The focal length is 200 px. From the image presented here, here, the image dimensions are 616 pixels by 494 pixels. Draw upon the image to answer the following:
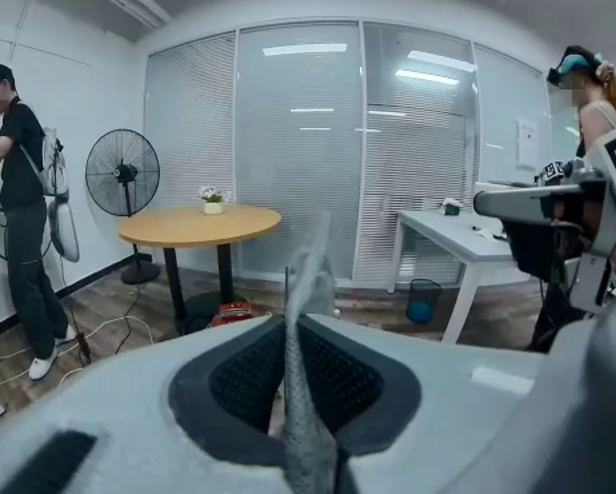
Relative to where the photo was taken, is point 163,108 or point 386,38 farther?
point 163,108

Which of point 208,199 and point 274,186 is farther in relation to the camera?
point 274,186

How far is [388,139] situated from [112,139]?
7.857 ft

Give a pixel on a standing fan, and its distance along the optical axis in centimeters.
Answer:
[123, 174], 128.7 centimeters

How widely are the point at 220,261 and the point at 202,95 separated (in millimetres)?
1543

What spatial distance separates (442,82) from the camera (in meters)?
1.218

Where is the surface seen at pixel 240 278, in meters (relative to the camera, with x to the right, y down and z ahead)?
(-0.657, 0.321, 1.926)

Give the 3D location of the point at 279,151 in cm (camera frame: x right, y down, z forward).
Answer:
(-22.9, -78.1, 151.6)

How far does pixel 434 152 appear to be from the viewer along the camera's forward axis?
4.727ft

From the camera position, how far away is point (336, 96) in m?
1.338

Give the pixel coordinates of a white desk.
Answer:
(460,234)

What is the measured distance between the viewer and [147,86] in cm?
130.7

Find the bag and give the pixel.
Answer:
(312, 267)

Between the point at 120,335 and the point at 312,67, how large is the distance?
2.473 m

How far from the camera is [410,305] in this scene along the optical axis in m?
1.494

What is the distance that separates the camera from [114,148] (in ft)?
3.836

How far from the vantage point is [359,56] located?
1201mm

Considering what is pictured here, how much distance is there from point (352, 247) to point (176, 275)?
4.581ft

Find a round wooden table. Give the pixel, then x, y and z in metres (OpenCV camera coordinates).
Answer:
[200, 223], at (-0.572, -0.114, 0.980)

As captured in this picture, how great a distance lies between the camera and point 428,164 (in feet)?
4.849
